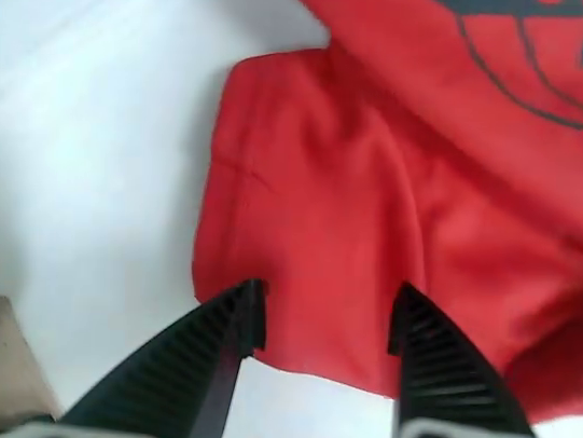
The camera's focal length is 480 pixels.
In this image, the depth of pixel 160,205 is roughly 0.183 metres.
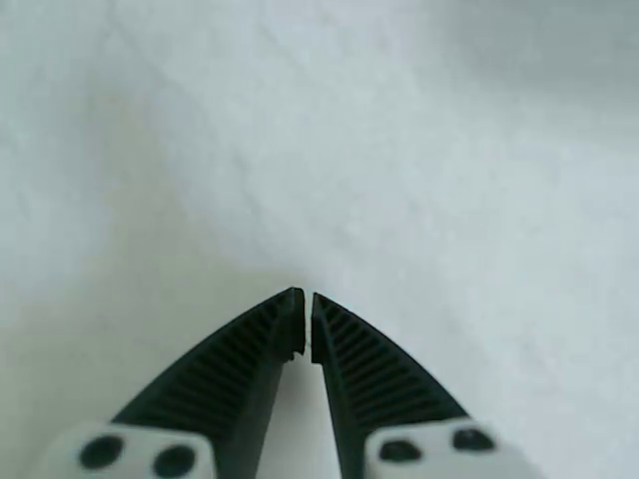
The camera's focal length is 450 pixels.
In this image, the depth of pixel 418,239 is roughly 0.136 metres.
